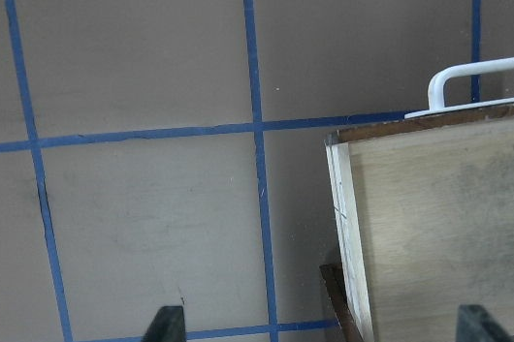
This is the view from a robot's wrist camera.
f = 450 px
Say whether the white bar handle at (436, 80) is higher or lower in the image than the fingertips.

The white bar handle at (436, 80) is higher in the image.

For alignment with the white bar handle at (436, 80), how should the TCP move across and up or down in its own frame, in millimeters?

It's 96 mm to the right and 89 mm up.

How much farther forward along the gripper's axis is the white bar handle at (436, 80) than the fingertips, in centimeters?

That'd be 20.6 cm.

